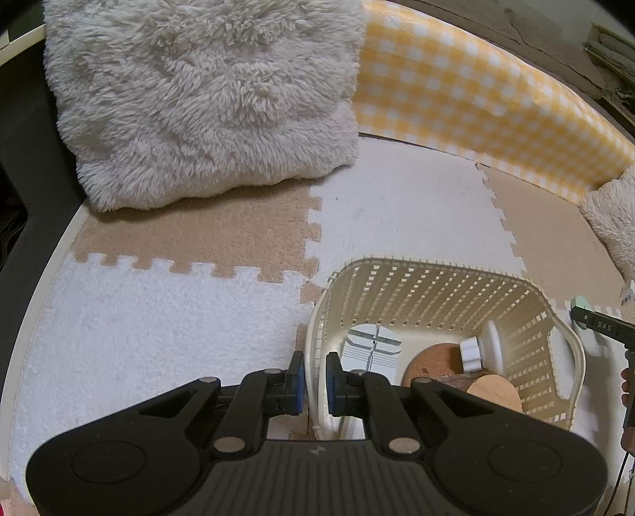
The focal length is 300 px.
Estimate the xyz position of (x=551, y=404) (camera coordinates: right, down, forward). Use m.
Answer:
(0.190, 0.094, 0.169)

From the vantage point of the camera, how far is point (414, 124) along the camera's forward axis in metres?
0.42

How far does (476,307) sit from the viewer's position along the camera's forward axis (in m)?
0.23

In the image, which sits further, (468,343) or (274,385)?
(468,343)

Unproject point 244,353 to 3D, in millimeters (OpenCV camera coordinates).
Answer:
(-62, 56, 247)

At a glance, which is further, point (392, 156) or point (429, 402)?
point (392, 156)

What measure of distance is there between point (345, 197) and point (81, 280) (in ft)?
1.10

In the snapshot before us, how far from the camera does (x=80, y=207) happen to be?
310mm

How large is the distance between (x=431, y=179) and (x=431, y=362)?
0.29m

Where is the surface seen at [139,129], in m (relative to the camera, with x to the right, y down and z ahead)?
(-0.173, -0.156, 0.221)

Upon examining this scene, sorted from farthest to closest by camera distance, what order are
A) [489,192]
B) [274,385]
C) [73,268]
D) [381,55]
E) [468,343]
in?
1. [489,192]
2. [381,55]
3. [73,268]
4. [468,343]
5. [274,385]

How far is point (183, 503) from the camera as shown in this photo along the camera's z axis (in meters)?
0.04

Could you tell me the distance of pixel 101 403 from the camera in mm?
201

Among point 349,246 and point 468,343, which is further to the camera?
point 349,246

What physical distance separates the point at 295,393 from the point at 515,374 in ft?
0.74

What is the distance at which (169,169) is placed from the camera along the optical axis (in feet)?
0.86

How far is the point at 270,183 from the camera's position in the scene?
33.2 centimetres

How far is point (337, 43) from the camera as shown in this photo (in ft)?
0.76

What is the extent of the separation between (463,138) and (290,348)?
45.5 centimetres

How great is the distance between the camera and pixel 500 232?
0.37 m

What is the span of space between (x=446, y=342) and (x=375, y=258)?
13.4 cm

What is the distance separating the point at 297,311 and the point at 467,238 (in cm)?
24.6

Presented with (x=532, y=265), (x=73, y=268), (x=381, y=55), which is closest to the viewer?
(x=73, y=268)
